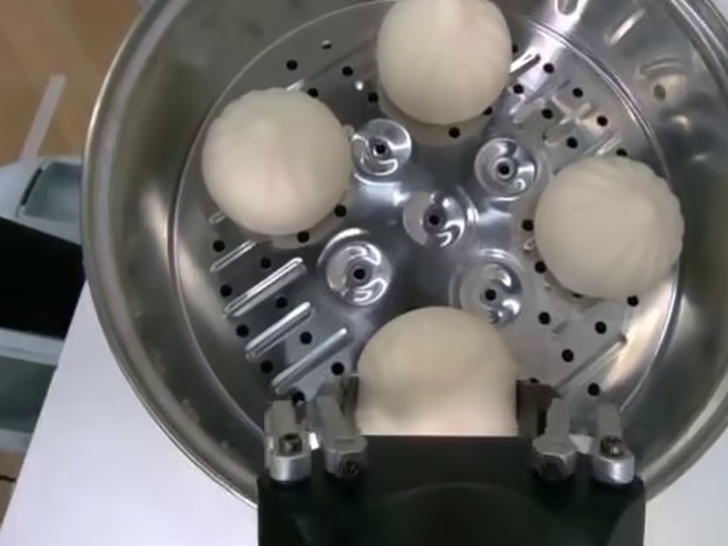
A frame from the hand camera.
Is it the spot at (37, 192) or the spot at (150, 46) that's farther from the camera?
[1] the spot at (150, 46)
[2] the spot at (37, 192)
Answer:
[2]
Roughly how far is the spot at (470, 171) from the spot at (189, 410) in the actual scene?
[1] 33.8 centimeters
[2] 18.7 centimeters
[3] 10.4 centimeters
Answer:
[2]
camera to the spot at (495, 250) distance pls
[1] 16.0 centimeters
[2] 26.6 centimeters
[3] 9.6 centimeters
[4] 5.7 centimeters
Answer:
[2]
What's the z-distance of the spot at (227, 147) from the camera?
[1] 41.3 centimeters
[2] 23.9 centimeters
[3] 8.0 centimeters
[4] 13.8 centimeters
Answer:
[2]
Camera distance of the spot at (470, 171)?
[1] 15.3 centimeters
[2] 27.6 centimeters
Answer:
[2]
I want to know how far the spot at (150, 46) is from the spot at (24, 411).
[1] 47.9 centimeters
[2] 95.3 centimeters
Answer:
[2]
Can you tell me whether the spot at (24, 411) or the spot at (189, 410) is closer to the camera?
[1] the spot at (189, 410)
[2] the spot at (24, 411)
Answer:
[1]
